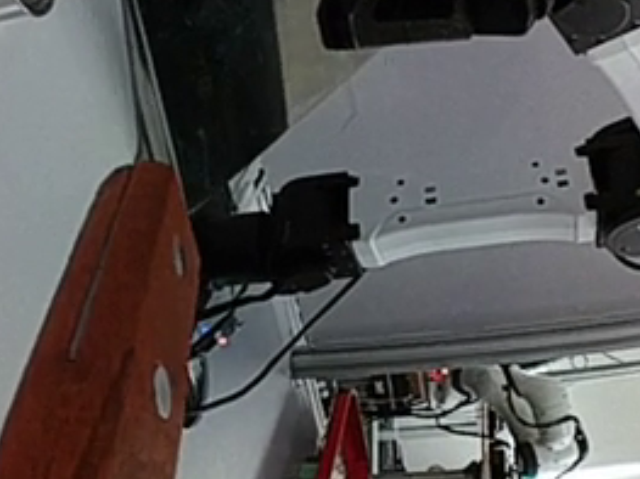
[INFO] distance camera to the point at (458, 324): 91.3 centimeters.
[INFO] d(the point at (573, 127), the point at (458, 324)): 25.1 centimeters.
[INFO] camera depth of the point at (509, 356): 91.1 centimeters.
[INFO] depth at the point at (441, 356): 92.3 centimeters.
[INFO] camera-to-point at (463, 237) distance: 63.4 centimeters.
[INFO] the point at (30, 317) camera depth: 48.4 centimeters.
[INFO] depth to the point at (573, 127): 81.3 centimeters.
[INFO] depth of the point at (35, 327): 48.7 centimeters.
